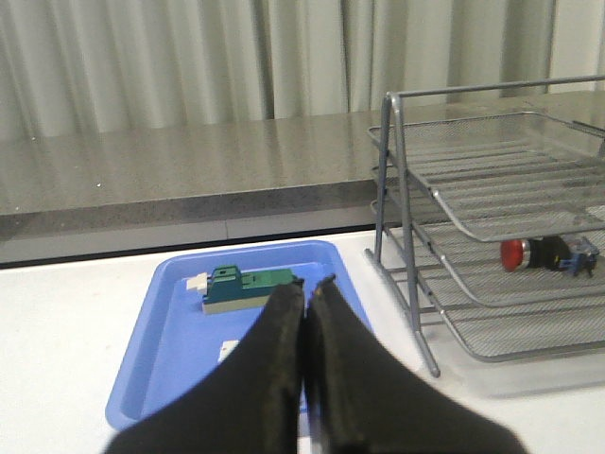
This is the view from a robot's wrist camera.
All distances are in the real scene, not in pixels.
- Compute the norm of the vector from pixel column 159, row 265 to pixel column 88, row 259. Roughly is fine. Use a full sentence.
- The distance of pixel column 159, row 265 from pixel column 88, row 259 is about 18 centimeters.
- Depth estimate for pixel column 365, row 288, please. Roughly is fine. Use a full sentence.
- Pixel column 365, row 288 sits 63 centimeters from the camera.
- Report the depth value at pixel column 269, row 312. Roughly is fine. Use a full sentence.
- As far as I can tell, pixel column 269, row 312 is 10 centimeters from the camera.
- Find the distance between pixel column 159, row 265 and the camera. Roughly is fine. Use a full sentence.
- Pixel column 159, row 265 sits 67 centimeters from the camera.
